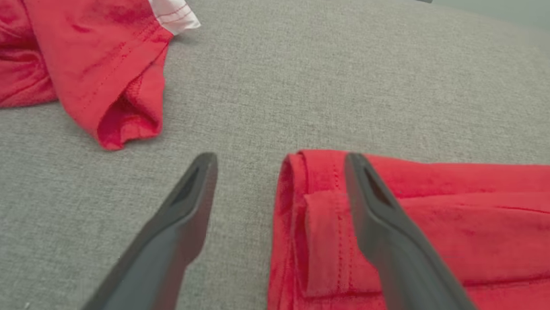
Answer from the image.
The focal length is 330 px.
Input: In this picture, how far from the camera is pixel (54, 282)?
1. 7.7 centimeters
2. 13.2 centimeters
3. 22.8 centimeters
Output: 2. 13.2 centimeters
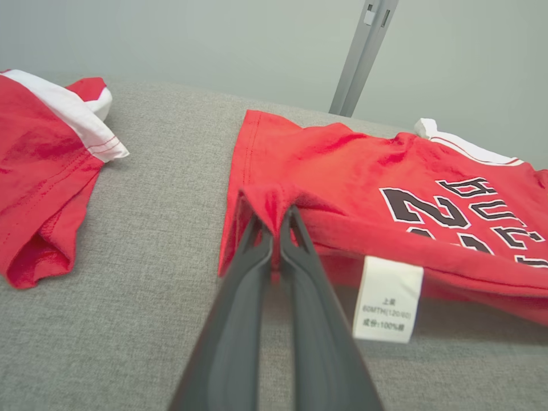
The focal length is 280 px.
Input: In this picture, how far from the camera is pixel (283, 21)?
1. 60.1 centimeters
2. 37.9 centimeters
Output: 1. 60.1 centimeters
